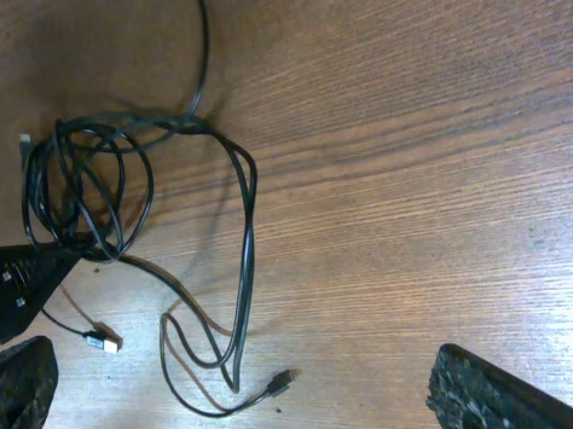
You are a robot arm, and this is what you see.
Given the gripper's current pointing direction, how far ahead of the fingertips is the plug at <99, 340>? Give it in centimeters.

Counting only the direction the gripper points, the plug at <99, 340> is ahead of the jaw tips by 20.6cm.

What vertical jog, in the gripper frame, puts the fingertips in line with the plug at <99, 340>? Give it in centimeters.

The TCP, moving up or down in the gripper frame to center on the plug at <99, 340>, needs to go 18.1cm down.

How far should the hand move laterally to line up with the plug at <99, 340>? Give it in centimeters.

The side-to-side move that centers the gripper on the plug at <99, 340> is 13.7cm left.

